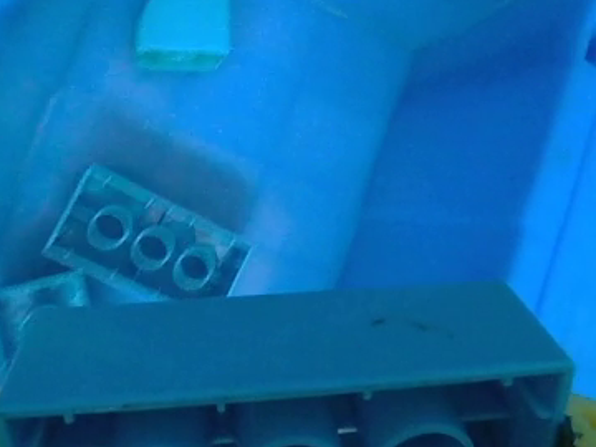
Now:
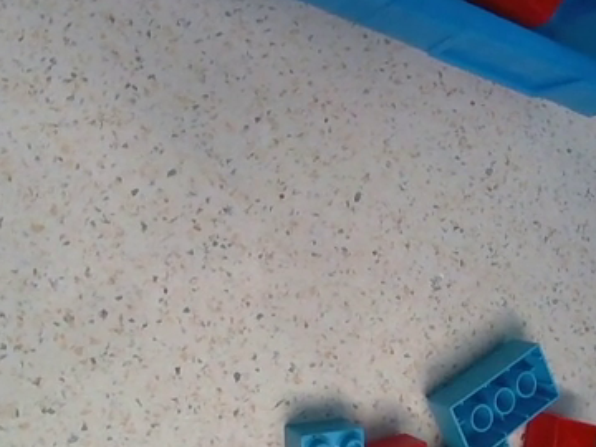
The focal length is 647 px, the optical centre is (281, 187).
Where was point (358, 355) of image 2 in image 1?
out of view
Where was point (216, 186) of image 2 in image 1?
out of view
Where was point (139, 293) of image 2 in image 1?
out of view
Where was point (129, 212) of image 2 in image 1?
out of view
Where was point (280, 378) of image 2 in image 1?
out of view
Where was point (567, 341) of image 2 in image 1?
out of view
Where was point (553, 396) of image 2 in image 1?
out of view
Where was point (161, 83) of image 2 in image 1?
out of view
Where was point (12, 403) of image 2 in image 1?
out of view
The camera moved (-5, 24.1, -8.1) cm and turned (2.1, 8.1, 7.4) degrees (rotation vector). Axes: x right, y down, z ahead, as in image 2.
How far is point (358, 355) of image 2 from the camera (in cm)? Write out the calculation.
In image 1: out of view, so can't triangulate
Depth by eye ≈ 31.7 cm
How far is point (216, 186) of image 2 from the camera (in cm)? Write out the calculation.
In image 1: out of view, so can't triangulate
Depth by eye ≈ 29.7 cm
